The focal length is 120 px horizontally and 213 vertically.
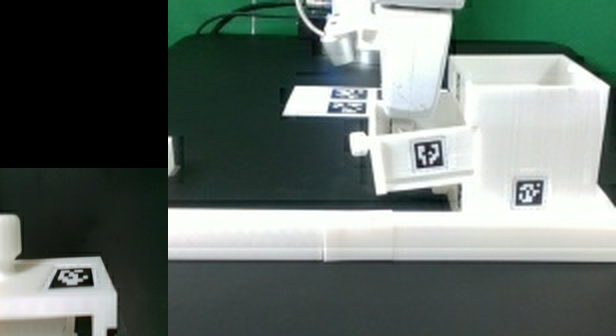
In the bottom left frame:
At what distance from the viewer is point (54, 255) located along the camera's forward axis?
12.9 cm

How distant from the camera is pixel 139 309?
0.454 ft

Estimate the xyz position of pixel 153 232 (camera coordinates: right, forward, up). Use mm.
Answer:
(71, 123, 10)

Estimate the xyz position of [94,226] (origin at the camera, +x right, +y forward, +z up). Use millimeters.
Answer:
(9, 123, 14)

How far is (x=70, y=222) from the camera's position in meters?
0.12

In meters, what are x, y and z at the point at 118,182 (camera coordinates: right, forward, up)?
(0.033, 0.116, 0.037)

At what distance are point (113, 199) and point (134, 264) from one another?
4.6cm

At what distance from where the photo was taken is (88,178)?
0.12 meters

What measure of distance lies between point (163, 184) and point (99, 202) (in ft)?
0.20

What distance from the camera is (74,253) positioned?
128mm

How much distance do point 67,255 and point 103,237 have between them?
0.132 feet

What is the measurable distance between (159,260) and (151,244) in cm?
1.4

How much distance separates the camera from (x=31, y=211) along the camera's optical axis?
0.12m

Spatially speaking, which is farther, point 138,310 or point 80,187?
point 138,310

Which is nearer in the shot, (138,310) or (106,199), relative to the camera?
(106,199)

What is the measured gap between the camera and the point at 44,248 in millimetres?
128

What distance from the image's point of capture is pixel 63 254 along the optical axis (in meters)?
0.13

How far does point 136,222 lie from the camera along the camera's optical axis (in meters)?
0.12

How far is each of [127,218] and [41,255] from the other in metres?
0.09

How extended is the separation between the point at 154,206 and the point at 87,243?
0.230ft
